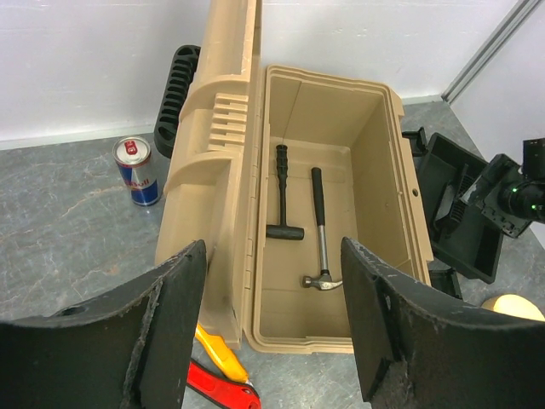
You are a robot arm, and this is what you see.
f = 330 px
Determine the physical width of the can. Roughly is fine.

Around 5 centimetres across.

